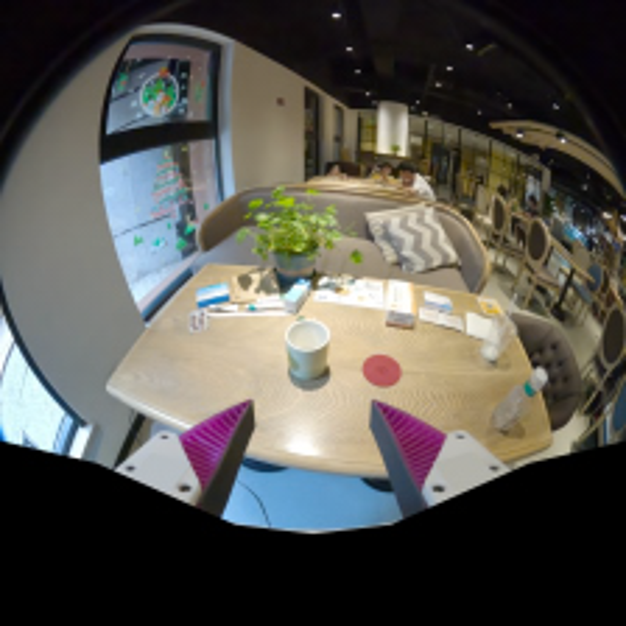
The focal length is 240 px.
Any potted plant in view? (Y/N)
Y
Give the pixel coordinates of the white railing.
not in view
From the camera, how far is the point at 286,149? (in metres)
2.46 meters
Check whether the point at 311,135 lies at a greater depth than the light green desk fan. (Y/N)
no light green desk fan visible
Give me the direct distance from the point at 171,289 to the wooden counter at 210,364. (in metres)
1.19 meters
